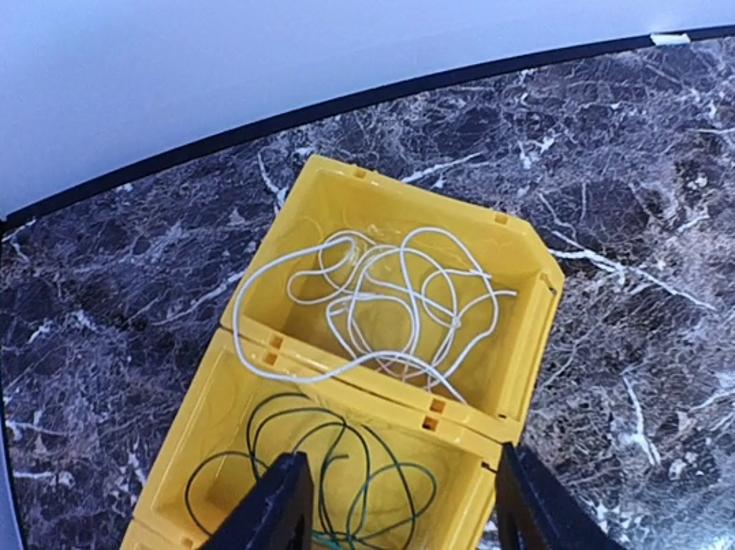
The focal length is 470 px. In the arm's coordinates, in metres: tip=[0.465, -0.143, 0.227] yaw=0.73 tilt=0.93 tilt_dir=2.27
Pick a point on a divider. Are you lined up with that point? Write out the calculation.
Divider: pixel (380, 378)
Where the gripper would land if lowered straight down: (393, 465)
Gap right in the image ≈ -0.007 m
Gap up in the image ≈ 0.044 m
Image right, in the arm's axes = (cos(yaw), sin(yaw)) = (cos(0.73), sin(0.73)) = (0.745, 0.667)
Image up, in the arm's axes = (-sin(yaw), cos(yaw)) = (-0.667, 0.745)
Move = gap right × image right + gap up × image up = -0.007 × (0.745, 0.667) + 0.044 × (-0.667, 0.745) = (-0.035, 0.028) m
Target = tip + move = (0.465, -0.143) + (-0.035, 0.028) = (0.430, -0.115) m
Length of the move = √((-0.035)² + 0.028²) = 0.045 m
Lined up (within 0.02 m)? 0.045 ≥ 0.02, so no
